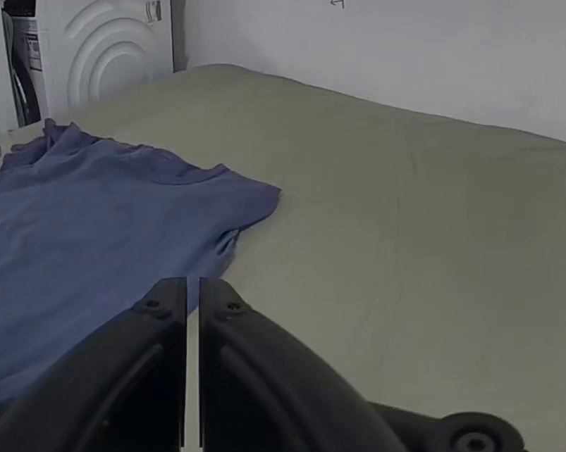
[request] How far is point (391,387) from where the picture was taken?
[reply] around 0.388 m
[request] I'd like the distance from the camera to point (275,389).
[reply] around 0.074 m
[request] what's the real distance point (240,199) to point (62,293)
[reply] around 0.289 m
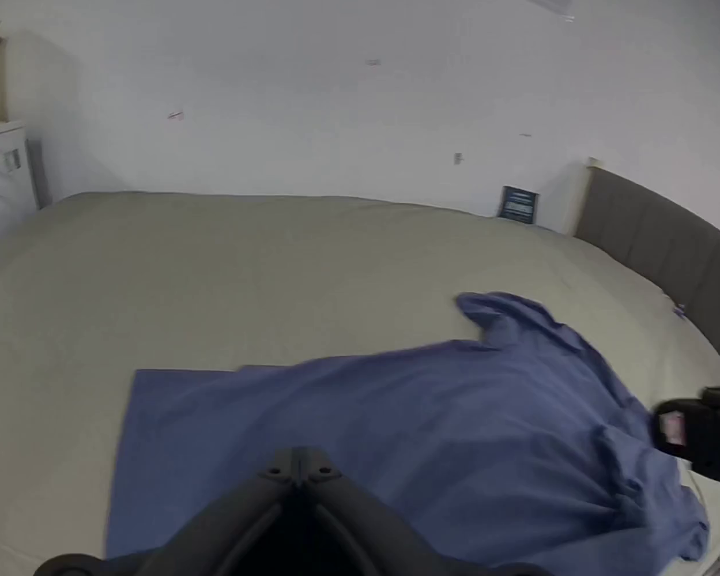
[request] How far is point (530,124) from where the picture was taken?
[reply] around 1.070 m
[request] I'd like the distance from the camera to point (250,424).
[reply] around 0.270 m
[request] what's the real distance point (326,250) to point (248,505)
[reply] around 0.582 m
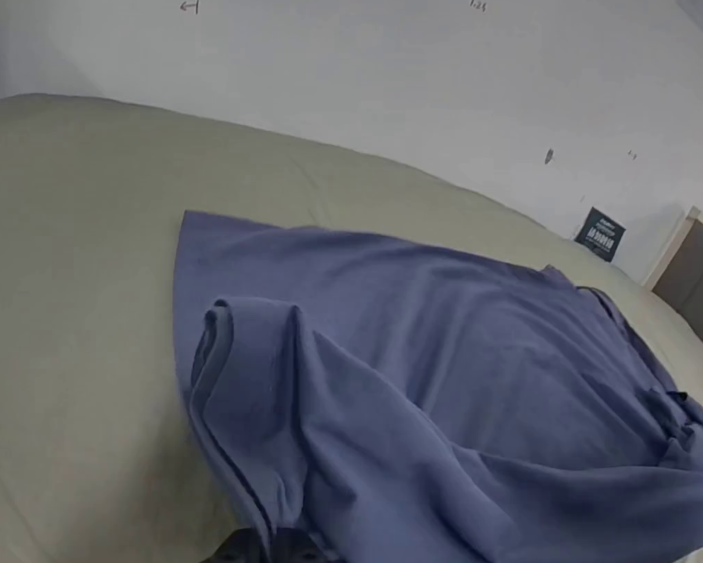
[request] How far is point (324,256) from where the picture was taken?
[reply] around 0.330 m
[request] I'd like the distance from the camera to point (213,491).
[reply] around 0.152 m
[request] what's the real distance point (398,75) to point (146,128)
[reply] around 0.594 m
